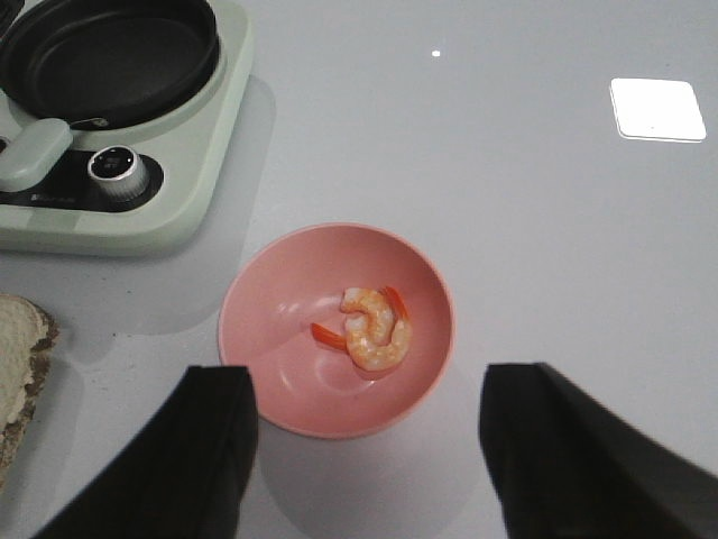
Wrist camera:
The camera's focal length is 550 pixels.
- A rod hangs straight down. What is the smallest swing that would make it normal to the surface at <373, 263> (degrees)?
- 62°
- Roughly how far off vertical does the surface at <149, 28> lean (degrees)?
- 88°
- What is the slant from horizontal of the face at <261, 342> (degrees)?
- 61°
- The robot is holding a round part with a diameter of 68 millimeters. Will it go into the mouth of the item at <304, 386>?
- Yes
